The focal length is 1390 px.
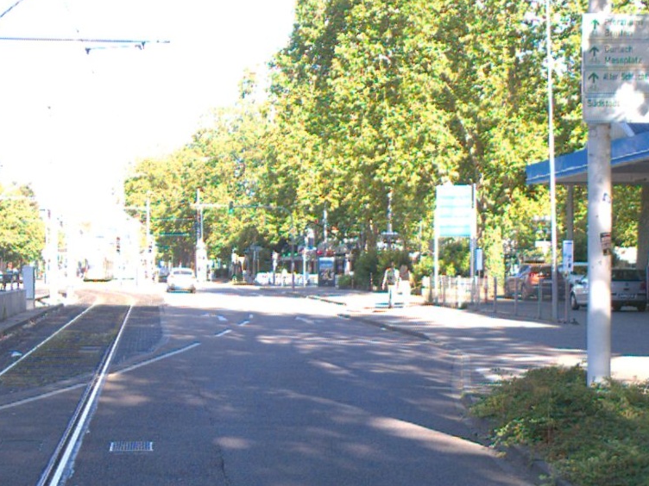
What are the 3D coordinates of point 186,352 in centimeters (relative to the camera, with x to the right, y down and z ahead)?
(-253, 193, 2551)

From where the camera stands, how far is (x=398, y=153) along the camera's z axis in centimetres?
6533

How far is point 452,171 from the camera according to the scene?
218 ft

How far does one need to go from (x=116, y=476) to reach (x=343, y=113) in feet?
196

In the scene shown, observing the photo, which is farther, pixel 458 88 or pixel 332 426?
pixel 458 88

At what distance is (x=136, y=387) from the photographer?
18446 mm

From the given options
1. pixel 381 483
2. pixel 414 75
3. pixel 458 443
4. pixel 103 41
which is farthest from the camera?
pixel 414 75

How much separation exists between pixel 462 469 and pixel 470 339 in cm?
2004

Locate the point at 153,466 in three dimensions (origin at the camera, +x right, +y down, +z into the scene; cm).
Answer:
(-135, 168, 1091)

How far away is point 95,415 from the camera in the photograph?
1478 cm

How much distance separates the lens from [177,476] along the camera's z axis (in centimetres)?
1058

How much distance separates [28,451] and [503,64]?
53236 millimetres

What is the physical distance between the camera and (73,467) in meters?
11.0

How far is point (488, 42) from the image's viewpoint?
69.3m

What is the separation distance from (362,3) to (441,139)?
23.1ft

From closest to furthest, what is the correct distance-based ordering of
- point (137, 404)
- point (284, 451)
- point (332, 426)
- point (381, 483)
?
point (381, 483) → point (284, 451) → point (332, 426) → point (137, 404)

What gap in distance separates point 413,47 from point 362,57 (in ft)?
7.74

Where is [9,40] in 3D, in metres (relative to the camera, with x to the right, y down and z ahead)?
(-5.56, -3.43, 24.38)

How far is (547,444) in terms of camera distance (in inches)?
462

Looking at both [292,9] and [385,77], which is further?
[385,77]

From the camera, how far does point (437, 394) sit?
18.5 metres

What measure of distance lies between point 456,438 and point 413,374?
8.29m

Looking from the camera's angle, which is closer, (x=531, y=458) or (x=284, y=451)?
(x=531, y=458)
